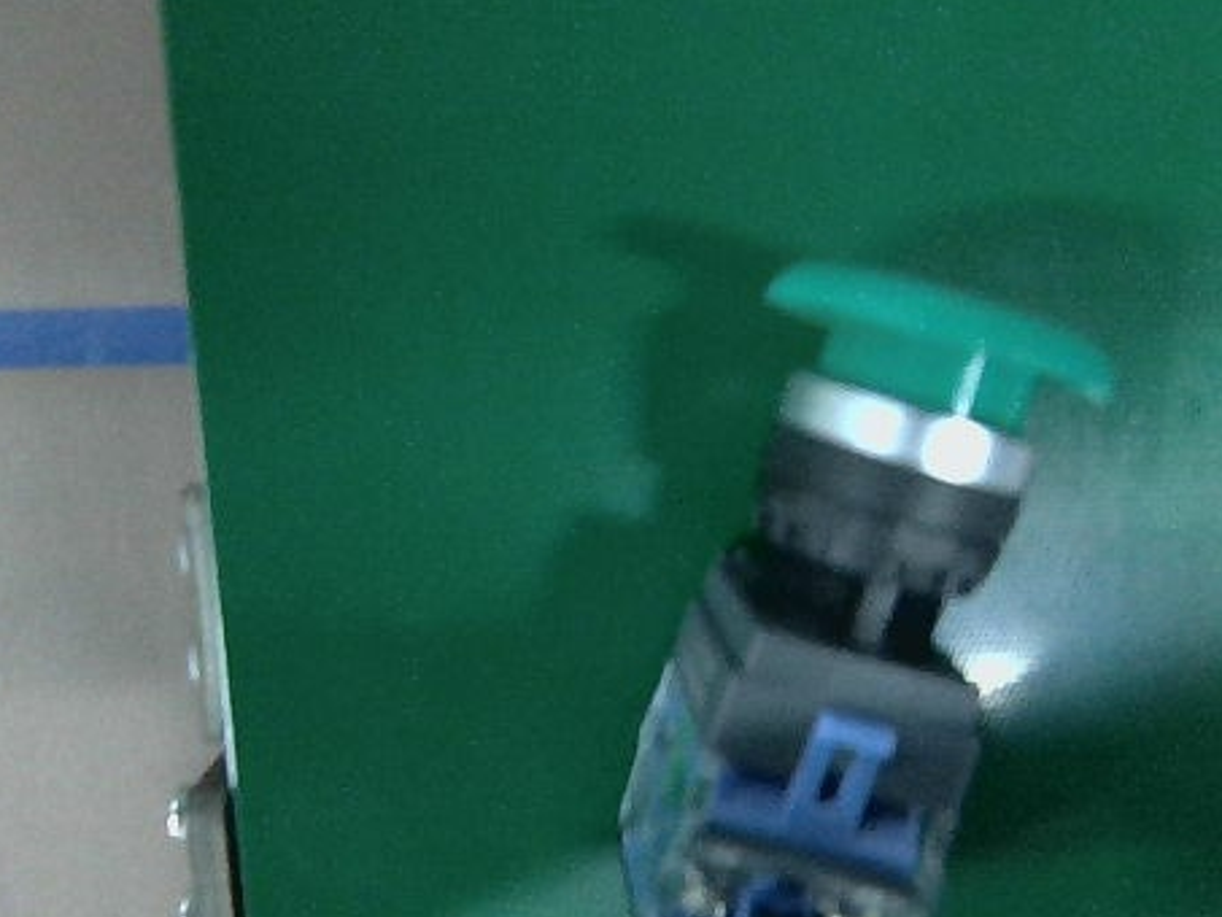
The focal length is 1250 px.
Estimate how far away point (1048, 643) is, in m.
0.168
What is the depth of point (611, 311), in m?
0.154
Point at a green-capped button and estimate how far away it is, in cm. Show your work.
Location: (940, 349)
Edges: (919, 405), (954, 292)
Size in pixels = sqrt((954 - 919)^2 + (405 - 292)^2) = 118 px
Real size ≈ 1.3 cm
Depth = focal length * real size / size in pixels = 1250 * 1.3 / 118 = 13.8 cm
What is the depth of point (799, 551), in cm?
13.9
